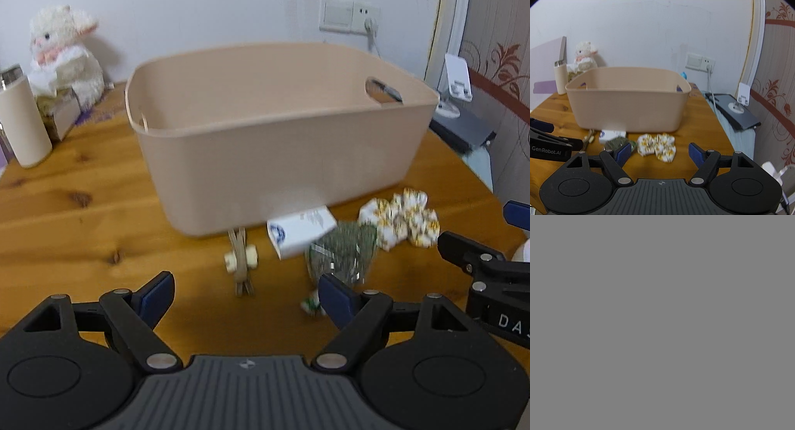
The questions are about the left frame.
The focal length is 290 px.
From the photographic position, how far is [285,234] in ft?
0.81

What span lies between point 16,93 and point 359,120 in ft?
1.36

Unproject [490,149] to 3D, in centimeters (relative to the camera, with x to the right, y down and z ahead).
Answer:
(64.8, -18.1, 62.8)

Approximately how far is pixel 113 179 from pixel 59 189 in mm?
80

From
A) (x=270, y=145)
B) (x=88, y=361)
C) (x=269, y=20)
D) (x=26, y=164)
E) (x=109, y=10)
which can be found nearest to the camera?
(x=88, y=361)

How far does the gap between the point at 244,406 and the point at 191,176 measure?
16.3 cm

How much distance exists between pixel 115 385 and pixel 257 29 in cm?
67.5

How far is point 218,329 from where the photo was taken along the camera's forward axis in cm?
19.9

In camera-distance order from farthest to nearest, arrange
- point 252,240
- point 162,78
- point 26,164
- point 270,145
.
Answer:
point 26,164
point 162,78
point 252,240
point 270,145

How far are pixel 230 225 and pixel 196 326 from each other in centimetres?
8.9

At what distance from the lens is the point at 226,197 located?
0.22 metres

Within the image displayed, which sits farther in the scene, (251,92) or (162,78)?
(251,92)

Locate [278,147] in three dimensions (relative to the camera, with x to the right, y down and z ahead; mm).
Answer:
(9, -46, 193)

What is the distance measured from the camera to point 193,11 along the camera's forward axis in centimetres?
48.2

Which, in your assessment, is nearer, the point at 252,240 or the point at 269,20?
the point at 252,240

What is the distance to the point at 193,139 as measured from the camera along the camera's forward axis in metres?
0.17

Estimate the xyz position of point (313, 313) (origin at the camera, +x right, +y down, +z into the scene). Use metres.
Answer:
(0.037, 0.074, 0.209)

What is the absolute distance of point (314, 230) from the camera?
0.818ft

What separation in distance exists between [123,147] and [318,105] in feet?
0.95

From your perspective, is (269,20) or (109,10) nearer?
(109,10)

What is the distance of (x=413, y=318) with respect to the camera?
0.09 m

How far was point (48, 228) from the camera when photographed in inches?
9.98

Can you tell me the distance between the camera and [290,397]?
5.0 centimetres
